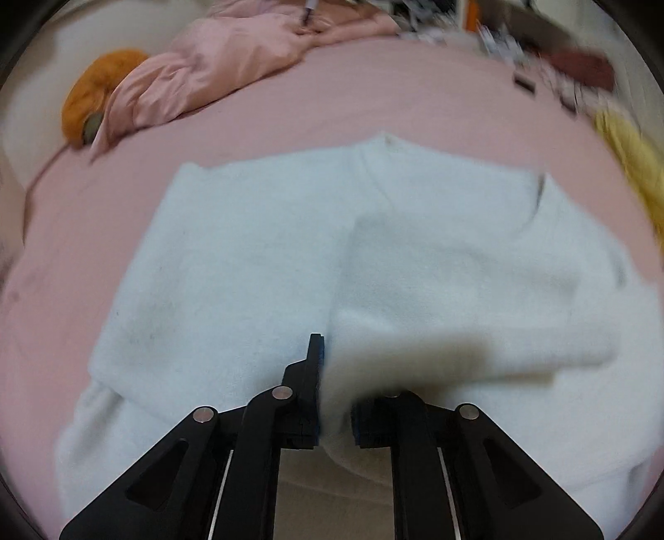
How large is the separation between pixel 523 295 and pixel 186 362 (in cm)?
19.2

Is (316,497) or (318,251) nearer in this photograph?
(316,497)

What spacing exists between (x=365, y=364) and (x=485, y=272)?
86mm

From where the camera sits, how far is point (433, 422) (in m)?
0.071

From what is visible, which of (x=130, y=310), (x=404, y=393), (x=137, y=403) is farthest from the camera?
(x=130, y=310)

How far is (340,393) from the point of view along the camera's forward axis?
95mm

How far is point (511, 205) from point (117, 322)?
296 mm

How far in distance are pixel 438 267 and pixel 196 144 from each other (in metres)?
0.296

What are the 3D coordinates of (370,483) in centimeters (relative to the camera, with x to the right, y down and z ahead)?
(1.7, 8.9, 8.4)

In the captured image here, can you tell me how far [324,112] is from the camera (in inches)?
9.92

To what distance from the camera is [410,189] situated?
0.531 ft

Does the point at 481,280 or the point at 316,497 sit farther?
the point at 481,280

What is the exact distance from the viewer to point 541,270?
122 millimetres

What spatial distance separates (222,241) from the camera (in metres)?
0.153

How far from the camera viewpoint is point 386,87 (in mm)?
294

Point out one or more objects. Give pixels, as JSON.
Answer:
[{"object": "crumpled pink quilt", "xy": [216, 66]}]

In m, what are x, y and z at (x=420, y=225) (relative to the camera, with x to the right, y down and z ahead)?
(0.054, -0.032, 0.145)

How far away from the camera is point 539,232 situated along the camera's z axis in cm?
13.7
